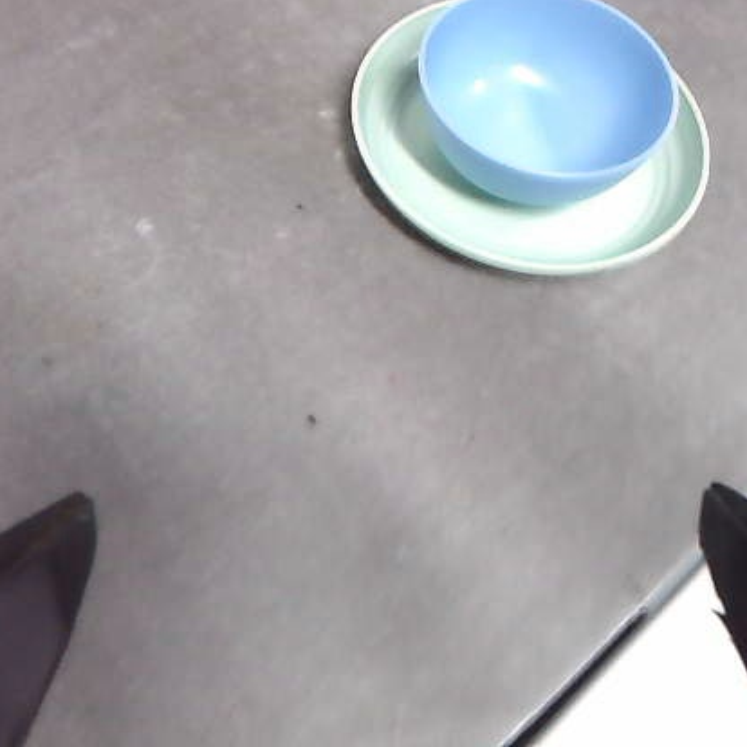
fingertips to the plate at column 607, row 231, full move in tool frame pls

Right by 11.1 cm / down by 4.3 cm / forward by 33.0 cm.

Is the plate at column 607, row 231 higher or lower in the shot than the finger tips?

Higher.

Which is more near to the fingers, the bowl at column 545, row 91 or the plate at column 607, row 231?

The plate.

